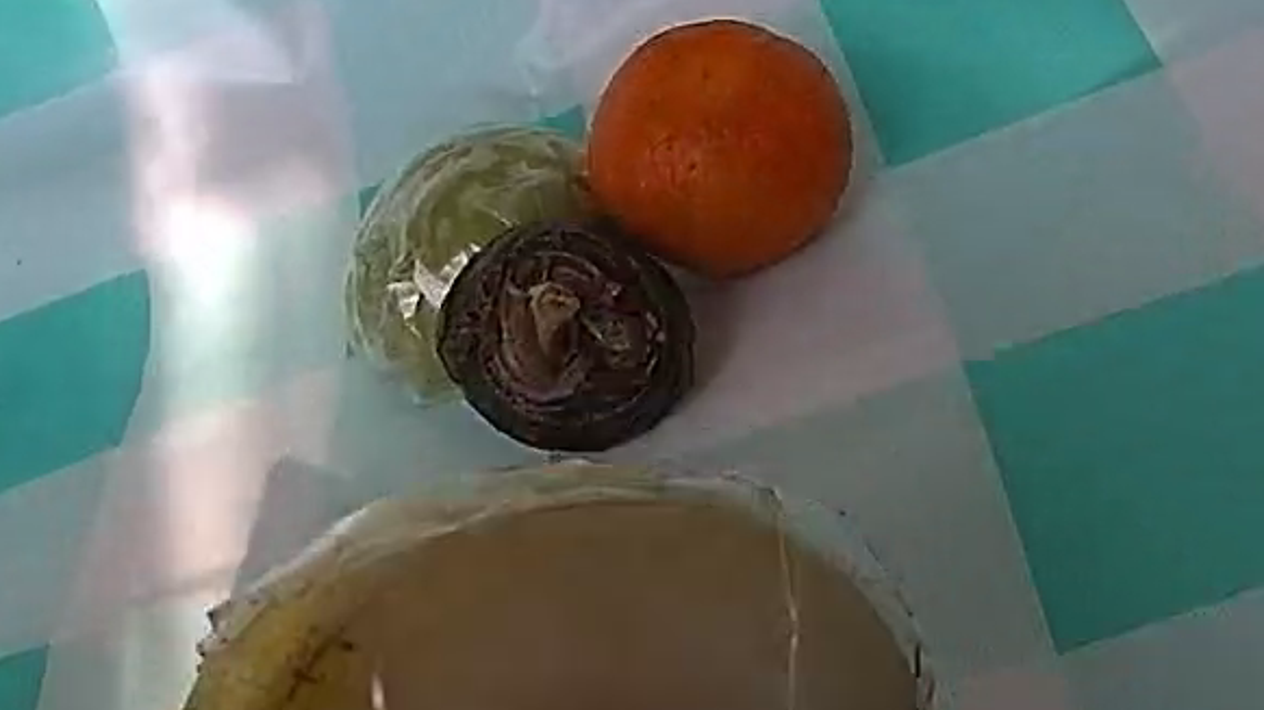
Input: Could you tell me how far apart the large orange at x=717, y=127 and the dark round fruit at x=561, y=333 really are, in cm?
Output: 4.5 cm
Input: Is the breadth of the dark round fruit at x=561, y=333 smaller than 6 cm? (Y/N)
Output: Y
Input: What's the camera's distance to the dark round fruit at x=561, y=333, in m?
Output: 0.200 m
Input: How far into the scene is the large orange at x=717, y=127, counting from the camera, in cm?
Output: 21.2 cm
